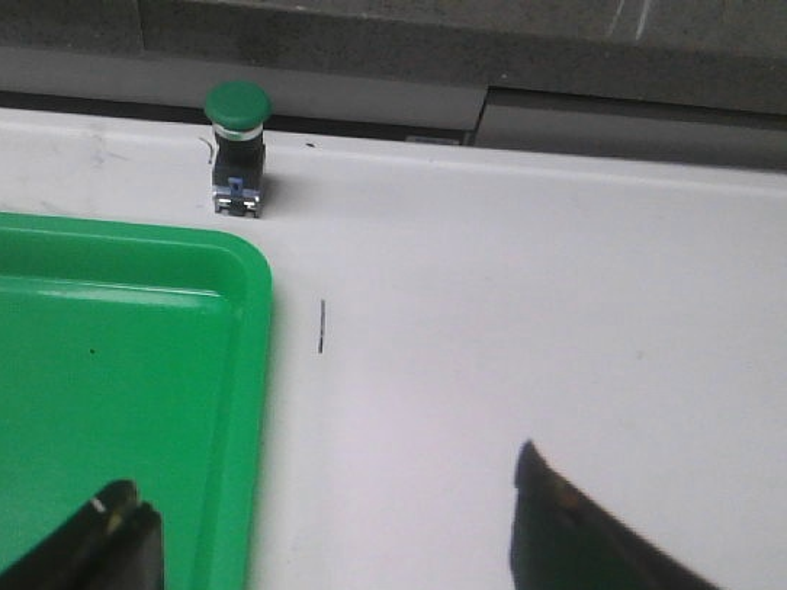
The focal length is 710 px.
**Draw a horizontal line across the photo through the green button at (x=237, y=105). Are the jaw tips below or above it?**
Below

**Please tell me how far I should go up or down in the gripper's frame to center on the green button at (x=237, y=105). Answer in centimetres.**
Up 4.9 cm

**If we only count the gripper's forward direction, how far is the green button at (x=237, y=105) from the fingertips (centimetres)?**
32.5 cm

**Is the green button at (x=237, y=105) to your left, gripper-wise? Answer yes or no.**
Yes

